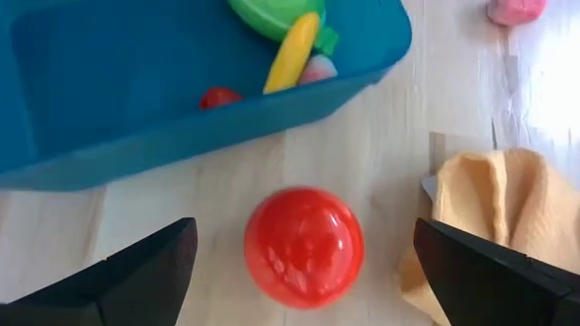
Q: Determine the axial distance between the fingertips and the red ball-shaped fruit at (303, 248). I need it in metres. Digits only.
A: 0.019
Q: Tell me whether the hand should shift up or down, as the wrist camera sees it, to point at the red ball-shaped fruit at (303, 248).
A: down
